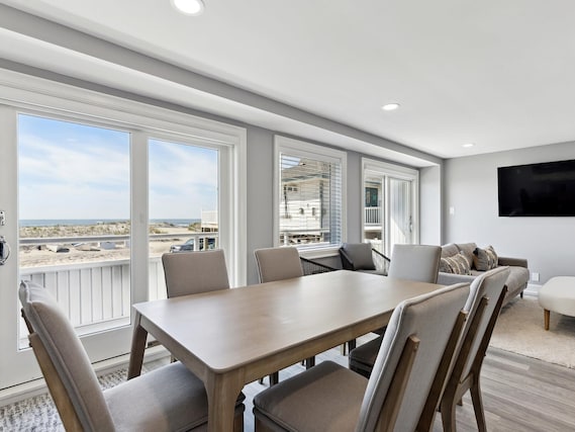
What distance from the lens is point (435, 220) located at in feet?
19.0

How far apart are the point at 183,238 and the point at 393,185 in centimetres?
422

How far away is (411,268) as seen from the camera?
2.51 metres

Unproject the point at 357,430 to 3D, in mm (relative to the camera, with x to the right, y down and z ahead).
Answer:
(202, 617, 886)

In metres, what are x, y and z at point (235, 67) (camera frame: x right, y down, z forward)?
(-0.38, -1.10, 2.30)

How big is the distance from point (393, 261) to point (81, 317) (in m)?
2.57

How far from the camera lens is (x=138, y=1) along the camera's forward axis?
1.62m

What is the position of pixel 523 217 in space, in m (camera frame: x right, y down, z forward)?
(3.86, 0.01, 4.91)

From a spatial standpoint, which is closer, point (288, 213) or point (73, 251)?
point (73, 251)

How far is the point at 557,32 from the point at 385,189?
3.68m

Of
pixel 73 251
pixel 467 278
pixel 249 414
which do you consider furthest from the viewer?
pixel 467 278

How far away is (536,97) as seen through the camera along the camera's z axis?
281 cm

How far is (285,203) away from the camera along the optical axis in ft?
12.3

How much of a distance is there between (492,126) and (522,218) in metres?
2.12

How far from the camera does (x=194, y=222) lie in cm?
303

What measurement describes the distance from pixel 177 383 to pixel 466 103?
3.31 meters

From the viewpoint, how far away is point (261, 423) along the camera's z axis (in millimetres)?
1242

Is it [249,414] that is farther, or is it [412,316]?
[249,414]

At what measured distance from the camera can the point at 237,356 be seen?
3.41 ft

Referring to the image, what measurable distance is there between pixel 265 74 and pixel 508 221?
192 inches

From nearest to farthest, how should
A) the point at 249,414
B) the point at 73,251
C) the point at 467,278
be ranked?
the point at 249,414 → the point at 73,251 → the point at 467,278

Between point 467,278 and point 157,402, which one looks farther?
point 467,278

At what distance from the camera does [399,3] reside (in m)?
1.59
